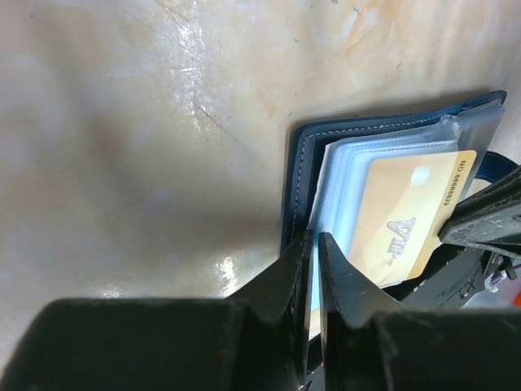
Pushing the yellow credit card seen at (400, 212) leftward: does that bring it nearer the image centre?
yes

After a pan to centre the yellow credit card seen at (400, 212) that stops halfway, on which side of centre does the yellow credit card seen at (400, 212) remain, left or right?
right

